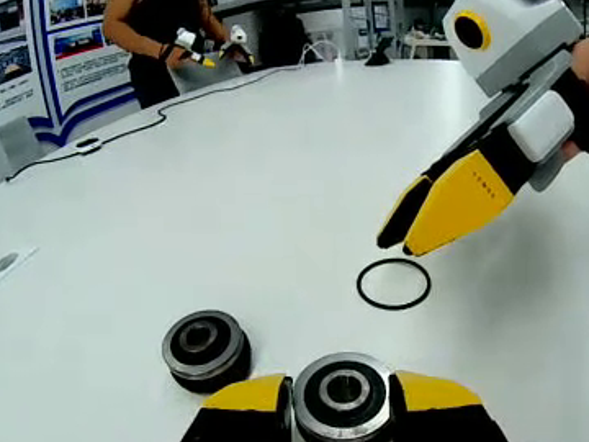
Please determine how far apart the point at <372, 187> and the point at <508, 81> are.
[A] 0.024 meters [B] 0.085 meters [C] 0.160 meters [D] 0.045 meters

[C]

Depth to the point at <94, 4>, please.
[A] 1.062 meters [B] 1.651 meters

[B]

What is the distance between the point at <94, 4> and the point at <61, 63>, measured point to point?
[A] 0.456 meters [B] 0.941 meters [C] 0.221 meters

[A]

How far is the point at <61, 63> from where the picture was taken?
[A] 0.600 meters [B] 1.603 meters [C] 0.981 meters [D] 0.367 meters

[B]

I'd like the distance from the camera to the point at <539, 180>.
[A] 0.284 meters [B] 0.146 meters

[B]

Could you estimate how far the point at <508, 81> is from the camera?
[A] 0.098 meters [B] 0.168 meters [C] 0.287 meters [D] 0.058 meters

[B]

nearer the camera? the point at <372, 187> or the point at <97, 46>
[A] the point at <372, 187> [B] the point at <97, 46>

[A]

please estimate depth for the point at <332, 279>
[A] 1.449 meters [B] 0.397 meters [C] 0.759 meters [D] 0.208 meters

[D]

